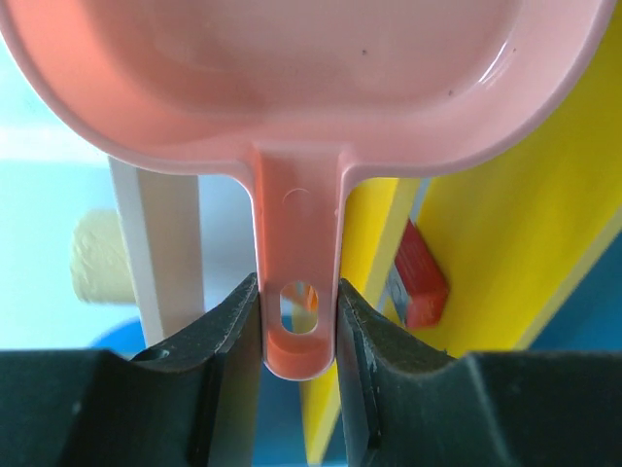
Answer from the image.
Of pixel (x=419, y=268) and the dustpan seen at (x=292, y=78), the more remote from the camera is pixel (x=419, y=268).
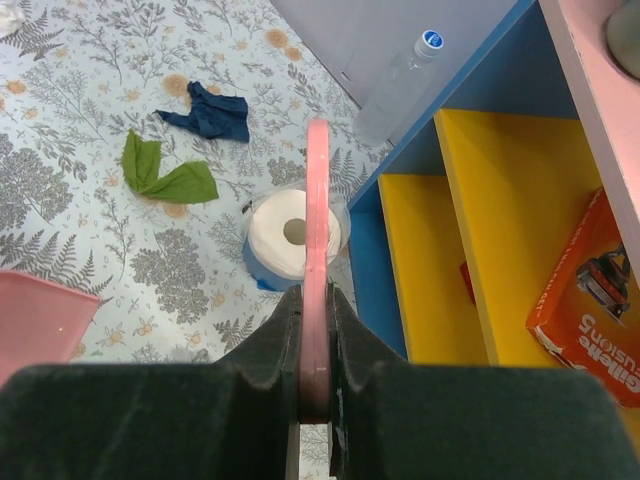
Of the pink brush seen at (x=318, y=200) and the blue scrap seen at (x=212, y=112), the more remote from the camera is the blue scrap.
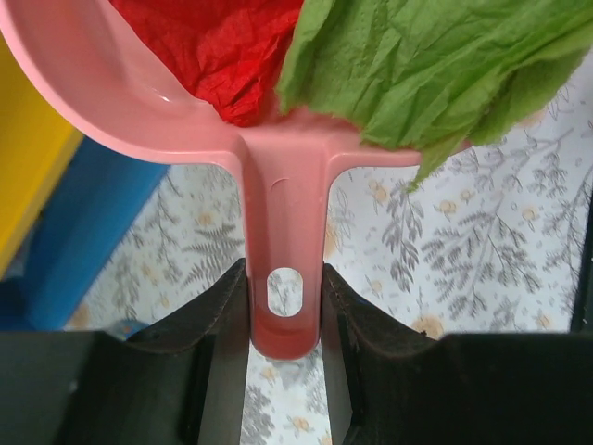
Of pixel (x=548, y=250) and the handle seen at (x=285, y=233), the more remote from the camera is pixel (x=548, y=250).
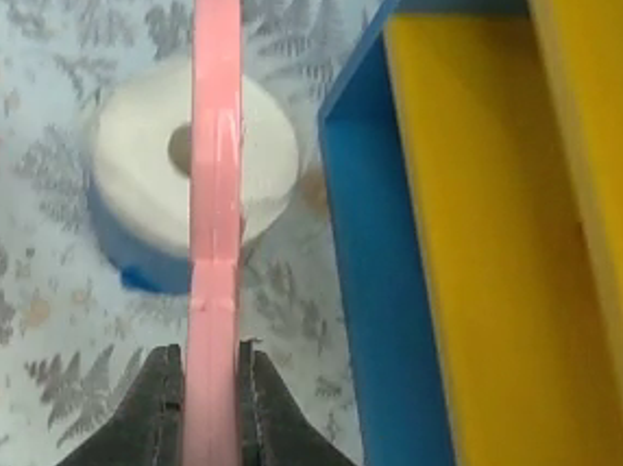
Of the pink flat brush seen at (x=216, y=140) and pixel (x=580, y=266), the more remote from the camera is pixel (x=580, y=266).
